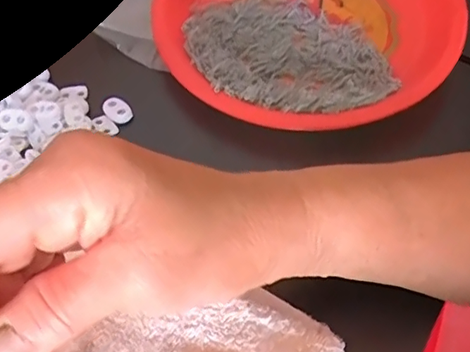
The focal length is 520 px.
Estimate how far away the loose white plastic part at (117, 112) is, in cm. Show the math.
Endpoints: (105, 100), (129, 121)
True span ≈ 2.2 cm
Apparent span = √((129 - 105)² + (121 - 100)²) = 32 px
Depth = focal length · true span / apparent span = 520 · 2.2 / 32 = 35.8 cm
